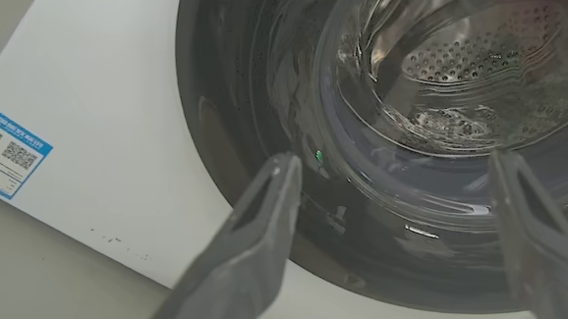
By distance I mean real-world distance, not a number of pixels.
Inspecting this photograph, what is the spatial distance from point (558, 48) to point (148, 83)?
1.203 feet

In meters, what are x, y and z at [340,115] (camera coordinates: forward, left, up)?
(0.450, -0.053, 0.041)

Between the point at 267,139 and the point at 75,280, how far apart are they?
33.5 centimetres

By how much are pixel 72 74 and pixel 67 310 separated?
0.282 metres

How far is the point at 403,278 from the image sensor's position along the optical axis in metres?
0.498

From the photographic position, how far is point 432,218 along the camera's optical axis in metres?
0.478

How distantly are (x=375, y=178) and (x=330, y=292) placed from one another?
7.80 inches

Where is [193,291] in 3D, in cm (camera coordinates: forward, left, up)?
(8.0, 1.3, -2.0)

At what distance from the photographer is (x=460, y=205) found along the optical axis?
1.579 feet

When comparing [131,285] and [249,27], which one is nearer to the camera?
[249,27]

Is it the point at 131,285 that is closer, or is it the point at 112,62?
the point at 112,62

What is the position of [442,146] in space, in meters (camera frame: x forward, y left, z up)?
(0.485, -0.165, 0.013)

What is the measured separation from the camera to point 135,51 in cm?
44.2

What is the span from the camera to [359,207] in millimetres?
473

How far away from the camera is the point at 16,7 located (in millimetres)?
809

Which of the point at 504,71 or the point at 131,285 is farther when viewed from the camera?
the point at 131,285

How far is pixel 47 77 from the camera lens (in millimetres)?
485

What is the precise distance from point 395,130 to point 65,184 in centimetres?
35.4

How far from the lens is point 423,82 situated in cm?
44.7

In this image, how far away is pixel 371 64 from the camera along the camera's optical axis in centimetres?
44.0

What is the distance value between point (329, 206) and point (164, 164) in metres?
0.171
